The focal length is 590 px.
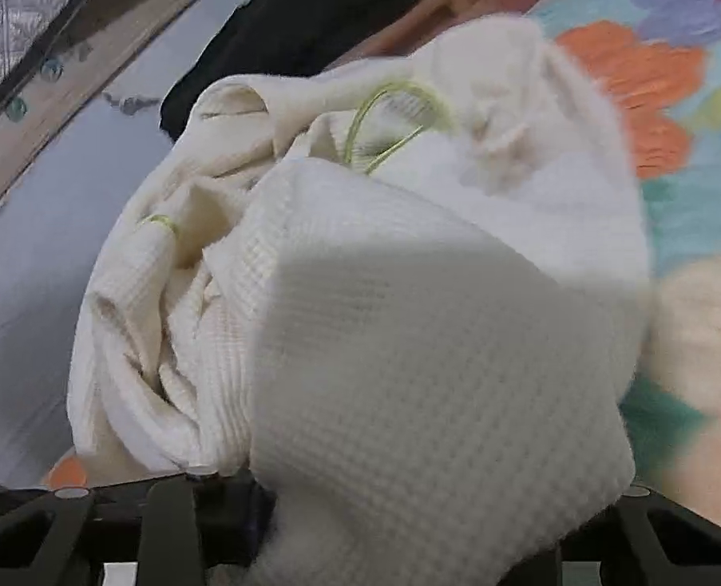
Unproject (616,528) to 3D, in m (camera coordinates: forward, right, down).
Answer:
(0.076, 0.038, 0.034)

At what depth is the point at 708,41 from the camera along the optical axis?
0.25 metres

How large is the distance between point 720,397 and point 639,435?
27mm

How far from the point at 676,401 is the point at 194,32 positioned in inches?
27.70

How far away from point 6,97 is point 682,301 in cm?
76.2

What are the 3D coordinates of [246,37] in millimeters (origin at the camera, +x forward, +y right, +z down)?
(519, -107, -244)

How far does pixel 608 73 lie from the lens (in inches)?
11.24

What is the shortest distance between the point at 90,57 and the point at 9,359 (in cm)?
45.2

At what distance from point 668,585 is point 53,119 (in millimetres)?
788

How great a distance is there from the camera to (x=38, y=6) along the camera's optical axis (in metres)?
0.57

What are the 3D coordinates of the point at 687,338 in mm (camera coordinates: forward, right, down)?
(162, 101, 13)

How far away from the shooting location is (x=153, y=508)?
0.268 ft

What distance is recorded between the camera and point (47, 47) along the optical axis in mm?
616

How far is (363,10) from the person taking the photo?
484 millimetres

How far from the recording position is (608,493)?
0.07 meters

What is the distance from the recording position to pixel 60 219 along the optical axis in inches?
28.29

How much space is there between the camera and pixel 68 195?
710mm
